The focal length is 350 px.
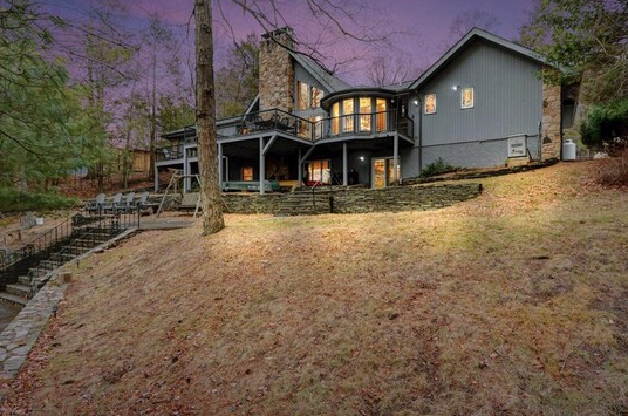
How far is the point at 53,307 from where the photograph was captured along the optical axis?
7.42 metres

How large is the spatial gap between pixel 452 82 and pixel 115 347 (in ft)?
58.6

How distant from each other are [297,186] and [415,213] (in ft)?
35.4

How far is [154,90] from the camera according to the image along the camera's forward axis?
1204 inches

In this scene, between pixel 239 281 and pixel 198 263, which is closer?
pixel 239 281

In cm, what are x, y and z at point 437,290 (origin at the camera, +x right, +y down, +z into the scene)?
(169, 112, 483)

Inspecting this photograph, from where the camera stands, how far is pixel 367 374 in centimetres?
353

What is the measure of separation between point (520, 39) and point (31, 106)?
2389 cm

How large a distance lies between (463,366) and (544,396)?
66 cm

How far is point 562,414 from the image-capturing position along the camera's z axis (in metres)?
2.83

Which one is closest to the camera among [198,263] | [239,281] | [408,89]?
[239,281]

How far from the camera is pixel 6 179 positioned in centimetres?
1115

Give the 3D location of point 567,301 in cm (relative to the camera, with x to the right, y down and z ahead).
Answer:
(297, 109, 417)

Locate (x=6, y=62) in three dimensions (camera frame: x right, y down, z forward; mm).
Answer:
(-2777, -1314, 3033)

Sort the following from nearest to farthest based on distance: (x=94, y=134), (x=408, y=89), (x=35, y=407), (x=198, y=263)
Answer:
1. (x=35, y=407)
2. (x=198, y=263)
3. (x=94, y=134)
4. (x=408, y=89)

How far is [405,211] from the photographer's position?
1136 cm

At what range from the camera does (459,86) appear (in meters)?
17.2

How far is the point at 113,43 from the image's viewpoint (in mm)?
3285

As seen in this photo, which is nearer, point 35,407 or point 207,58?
point 35,407

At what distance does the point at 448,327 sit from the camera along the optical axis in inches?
158

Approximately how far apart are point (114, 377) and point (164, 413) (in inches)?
51.3

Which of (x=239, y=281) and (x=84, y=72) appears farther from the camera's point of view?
(x=239, y=281)

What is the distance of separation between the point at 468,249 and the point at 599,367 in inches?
113
